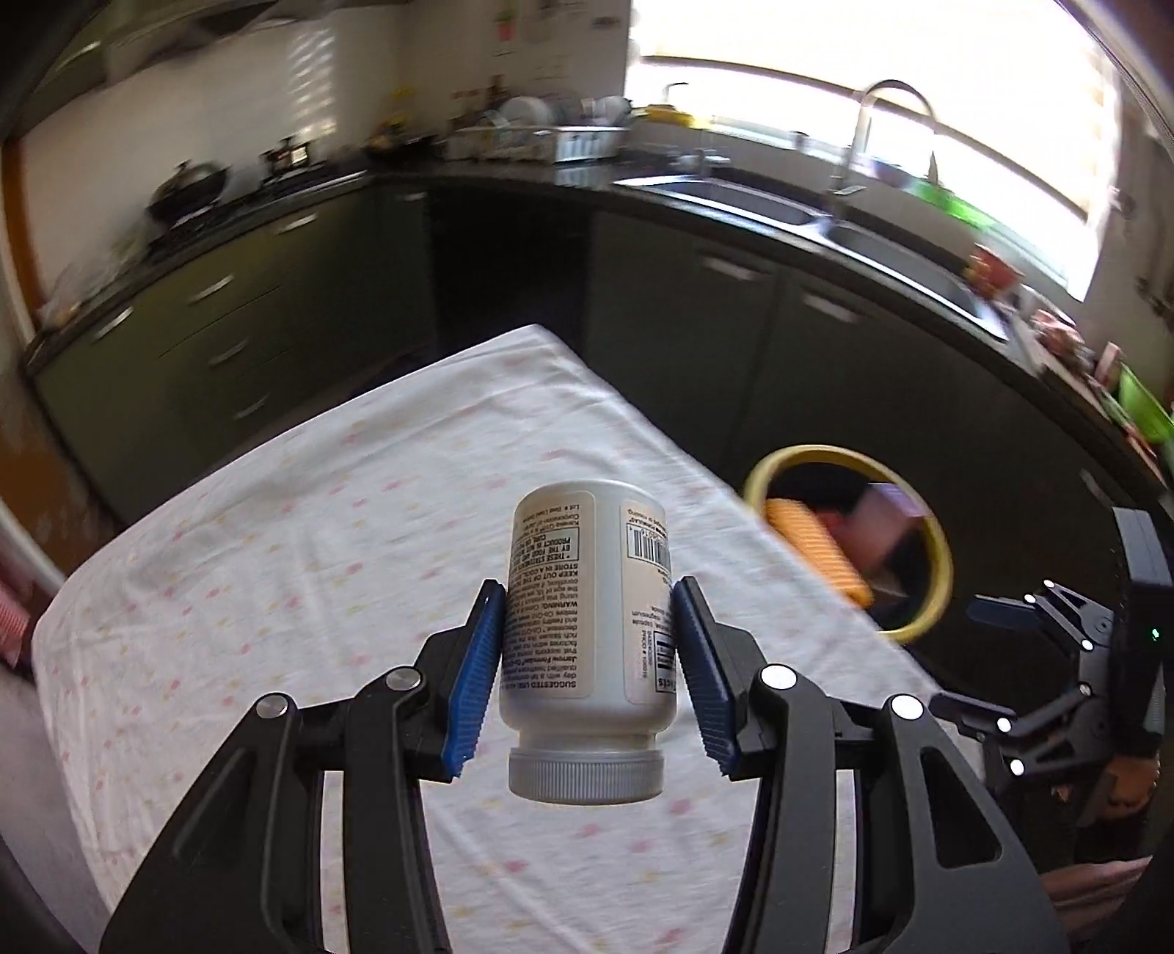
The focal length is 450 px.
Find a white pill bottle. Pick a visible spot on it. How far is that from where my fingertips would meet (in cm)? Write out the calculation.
Where the fingertips would meet: at (582, 602), depth: about 13.1 cm
White pill bottle: at (588, 639), depth: about 9.6 cm
Ahead = object depth - fingertip depth = 9.6 - 13.1 = -3.5 cm
Right of the fingertips: about 0.1 cm
Down from the fingertips: about -0.1 cm
Distance = sqrt(ahead^2 + right^2 + down^2) = sqrt((-3.5)^2 + 0.1^2 + (-0.1)^2) = 3.5 cm
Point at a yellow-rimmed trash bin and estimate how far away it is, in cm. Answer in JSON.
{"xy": [932, 529], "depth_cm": 37.0}
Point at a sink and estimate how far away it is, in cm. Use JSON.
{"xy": [899, 260], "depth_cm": 73.2}
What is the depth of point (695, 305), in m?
0.781
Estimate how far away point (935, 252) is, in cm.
76.5
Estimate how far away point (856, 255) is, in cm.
59.6
